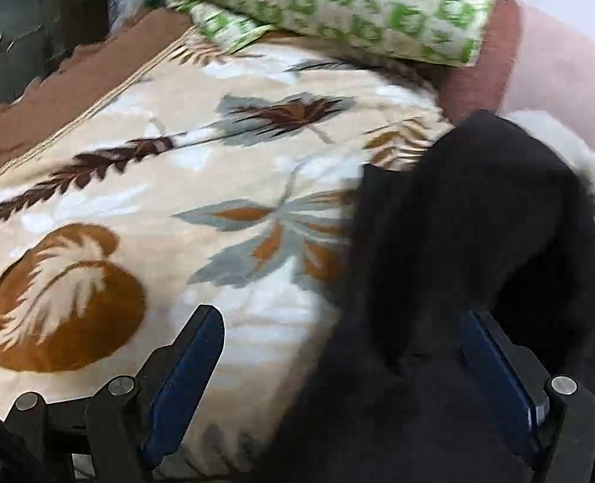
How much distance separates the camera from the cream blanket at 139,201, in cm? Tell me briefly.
The estimated depth of the cream blanket at 139,201 from the camera is 28.4 cm.
